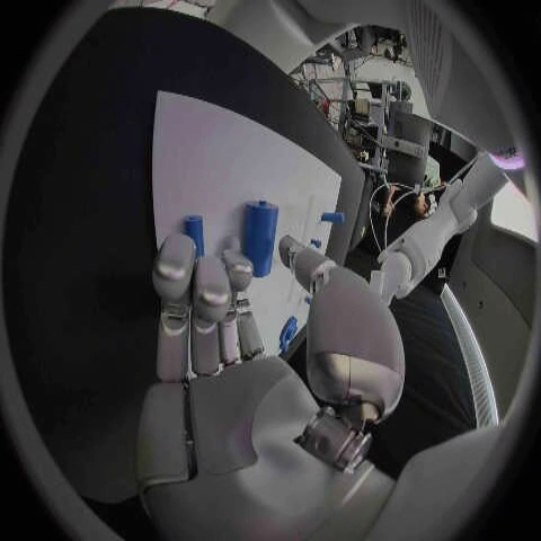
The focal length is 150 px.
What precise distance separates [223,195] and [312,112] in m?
0.180

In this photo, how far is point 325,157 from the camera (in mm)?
238

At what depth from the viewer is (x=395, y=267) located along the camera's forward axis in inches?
12.34

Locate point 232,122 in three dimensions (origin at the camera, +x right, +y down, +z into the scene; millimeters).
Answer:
(-29, -103, 106)

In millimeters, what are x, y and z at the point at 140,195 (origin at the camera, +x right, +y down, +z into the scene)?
(-89, -42, 80)

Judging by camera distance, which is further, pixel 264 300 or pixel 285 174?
pixel 264 300

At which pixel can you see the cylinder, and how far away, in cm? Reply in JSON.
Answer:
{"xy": [260, 233], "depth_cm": 14.5}

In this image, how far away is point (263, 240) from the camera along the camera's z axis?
0.149 m

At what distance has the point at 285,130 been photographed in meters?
0.153

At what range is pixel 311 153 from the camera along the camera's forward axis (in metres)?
0.205

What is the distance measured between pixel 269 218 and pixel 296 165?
0.095 meters

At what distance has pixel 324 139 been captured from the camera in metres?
0.217

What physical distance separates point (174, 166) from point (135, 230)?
0.047m

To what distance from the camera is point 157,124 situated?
0.221 ft

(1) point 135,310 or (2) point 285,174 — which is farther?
(2) point 285,174

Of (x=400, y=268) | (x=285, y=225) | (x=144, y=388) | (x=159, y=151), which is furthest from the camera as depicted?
(x=400, y=268)

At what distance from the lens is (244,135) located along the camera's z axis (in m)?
0.119

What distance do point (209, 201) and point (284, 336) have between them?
0.973 ft
